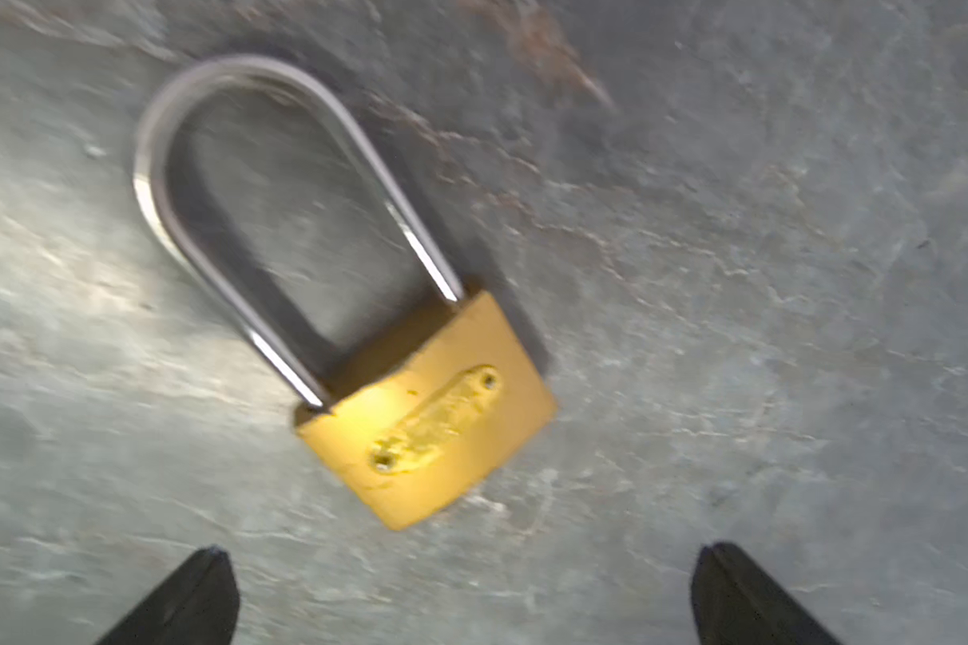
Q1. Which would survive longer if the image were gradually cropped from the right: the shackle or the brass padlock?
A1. the shackle

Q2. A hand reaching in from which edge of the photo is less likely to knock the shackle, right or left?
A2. right

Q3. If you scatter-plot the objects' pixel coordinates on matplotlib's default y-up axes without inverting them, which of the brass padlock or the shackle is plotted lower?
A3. the shackle

